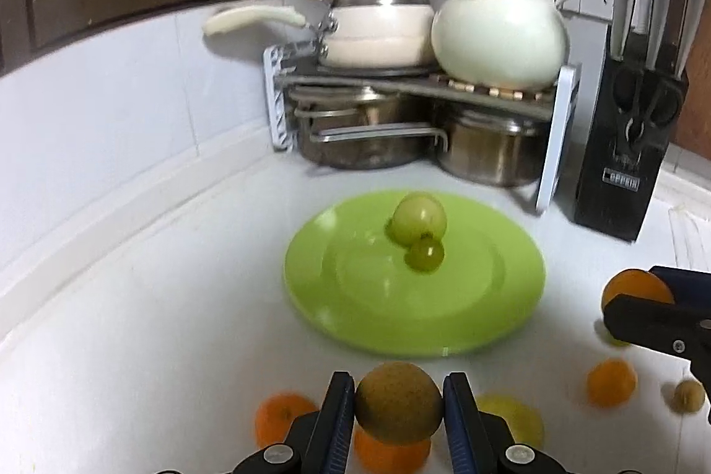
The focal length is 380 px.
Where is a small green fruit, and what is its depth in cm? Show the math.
Pixel: (425, 254)
Opposite edges: (414, 270), (436, 239)
Span in the image = sqrt((436 - 414)**2 + (270 - 239)**2) = 38 px
Actual span ~ 3.2 cm
Distance = focal length * actual span / span in the image = 380 * 3.2 / 38 = 32.0 cm
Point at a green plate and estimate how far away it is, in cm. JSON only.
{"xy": [465, 324], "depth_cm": 27.1}
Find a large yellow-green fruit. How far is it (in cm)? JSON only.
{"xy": [518, 417], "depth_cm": 17.9}
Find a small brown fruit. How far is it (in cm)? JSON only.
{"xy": [688, 397], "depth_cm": 20.4}
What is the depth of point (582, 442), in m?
0.209
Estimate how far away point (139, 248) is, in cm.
36.3
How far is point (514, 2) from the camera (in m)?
0.281
